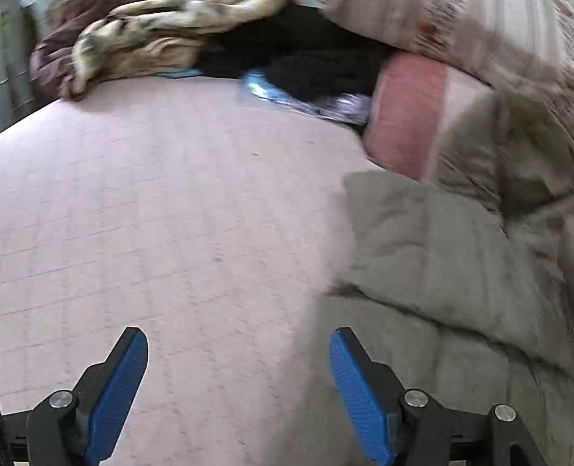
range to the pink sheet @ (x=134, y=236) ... 0.283 m
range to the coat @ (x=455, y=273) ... 0.271 m
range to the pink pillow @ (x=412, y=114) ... 0.508 m
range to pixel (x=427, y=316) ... 0.253 m
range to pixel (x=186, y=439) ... 0.172 m
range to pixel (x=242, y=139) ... 0.449 m
